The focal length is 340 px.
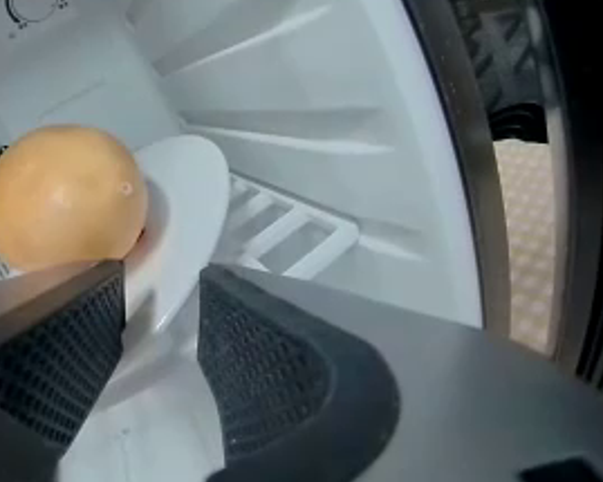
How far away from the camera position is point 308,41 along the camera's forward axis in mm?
88

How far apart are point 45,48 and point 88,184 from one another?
15.3 cm

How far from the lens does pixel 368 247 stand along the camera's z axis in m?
0.146

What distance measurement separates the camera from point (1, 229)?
0.104 metres

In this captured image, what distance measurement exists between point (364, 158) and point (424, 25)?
4.4 cm

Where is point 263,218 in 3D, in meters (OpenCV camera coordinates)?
(-0.018, -0.010, 0.172)

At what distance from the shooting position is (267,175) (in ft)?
0.571

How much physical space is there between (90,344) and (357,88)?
4.08 inches

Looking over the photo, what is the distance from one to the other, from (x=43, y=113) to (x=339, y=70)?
209 millimetres

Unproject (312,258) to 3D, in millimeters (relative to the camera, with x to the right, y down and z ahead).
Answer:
(4, 6, 134)

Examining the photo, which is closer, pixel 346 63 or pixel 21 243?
pixel 346 63

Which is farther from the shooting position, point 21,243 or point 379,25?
point 21,243

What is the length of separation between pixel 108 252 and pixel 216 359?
0.055 m

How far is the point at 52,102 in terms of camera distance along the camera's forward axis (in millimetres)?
177

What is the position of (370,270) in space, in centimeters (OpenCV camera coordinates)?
(2.9, 1.3, 15.8)

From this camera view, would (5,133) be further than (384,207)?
Yes

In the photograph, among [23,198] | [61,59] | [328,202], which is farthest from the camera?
[61,59]

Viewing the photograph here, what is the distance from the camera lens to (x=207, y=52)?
0.428 ft

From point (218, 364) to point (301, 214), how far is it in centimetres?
7.1

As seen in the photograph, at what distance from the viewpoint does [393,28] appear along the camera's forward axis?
0.074 meters

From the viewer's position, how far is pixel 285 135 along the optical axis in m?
0.135

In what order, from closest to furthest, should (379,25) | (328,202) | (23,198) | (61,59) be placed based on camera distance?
1. (379,25)
2. (23,198)
3. (328,202)
4. (61,59)

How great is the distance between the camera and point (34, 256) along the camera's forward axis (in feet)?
0.362
